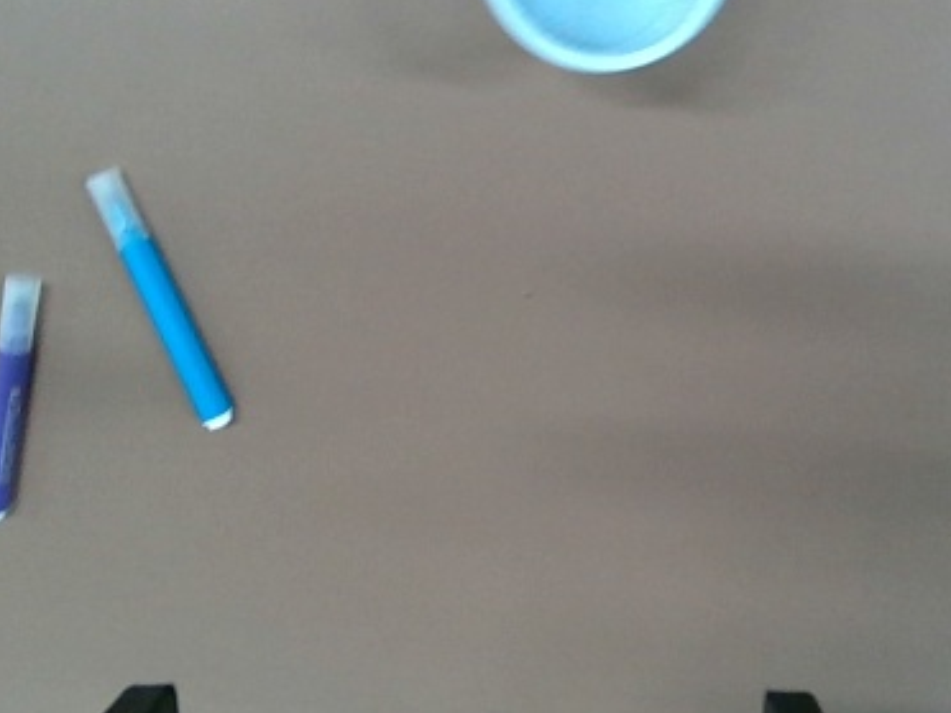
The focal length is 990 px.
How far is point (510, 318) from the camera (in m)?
0.482
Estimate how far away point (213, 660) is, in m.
0.541
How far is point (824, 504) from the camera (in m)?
0.515
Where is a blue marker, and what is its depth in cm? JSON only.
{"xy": [141, 256], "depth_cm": 46.2}
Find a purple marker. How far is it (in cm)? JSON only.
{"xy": [21, 290], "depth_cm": 47.1}
